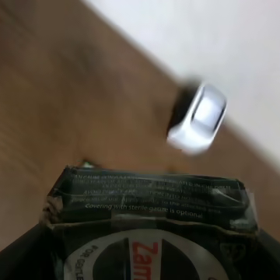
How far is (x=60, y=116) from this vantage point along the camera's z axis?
43.3 centimetres

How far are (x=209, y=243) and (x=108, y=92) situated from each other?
1.471 ft

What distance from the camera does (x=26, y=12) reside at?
1.426 ft

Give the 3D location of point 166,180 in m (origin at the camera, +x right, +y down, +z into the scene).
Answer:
(0.009, 0.013, 0.081)

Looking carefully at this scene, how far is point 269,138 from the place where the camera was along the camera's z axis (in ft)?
2.257

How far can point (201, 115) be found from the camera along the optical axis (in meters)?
0.521

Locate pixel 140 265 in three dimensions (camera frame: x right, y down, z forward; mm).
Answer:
(0, 37, 74)

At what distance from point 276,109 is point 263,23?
233mm

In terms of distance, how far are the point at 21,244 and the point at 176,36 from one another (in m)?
0.501

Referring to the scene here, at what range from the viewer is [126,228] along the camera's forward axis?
0.070 meters

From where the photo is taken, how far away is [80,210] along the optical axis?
7.1 centimetres

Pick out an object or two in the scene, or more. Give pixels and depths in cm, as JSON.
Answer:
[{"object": "scanner", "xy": [197, 117], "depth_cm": 51.6}, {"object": "dark packet", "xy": [151, 210], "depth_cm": 7.1}]

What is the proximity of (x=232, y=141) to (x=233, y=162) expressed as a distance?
0.055m

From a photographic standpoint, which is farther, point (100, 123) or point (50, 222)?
point (100, 123)

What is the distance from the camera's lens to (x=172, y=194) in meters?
0.077

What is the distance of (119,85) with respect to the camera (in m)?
0.513

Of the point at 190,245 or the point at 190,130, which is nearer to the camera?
the point at 190,245

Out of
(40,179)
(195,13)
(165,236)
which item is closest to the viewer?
(165,236)
